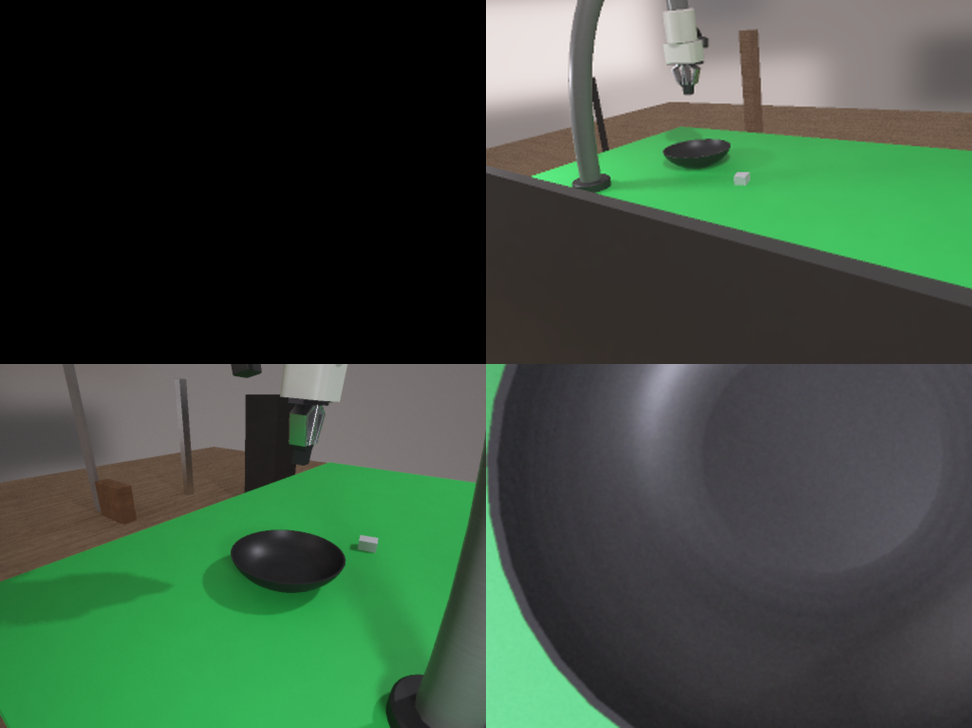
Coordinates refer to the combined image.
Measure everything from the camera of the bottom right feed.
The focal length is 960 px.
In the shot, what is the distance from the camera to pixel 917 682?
298 mm

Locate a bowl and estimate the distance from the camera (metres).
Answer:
(825, 470), 0.295 metres

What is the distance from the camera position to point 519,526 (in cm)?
27.2

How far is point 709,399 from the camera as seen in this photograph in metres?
0.290

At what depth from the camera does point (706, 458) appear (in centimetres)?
29.7
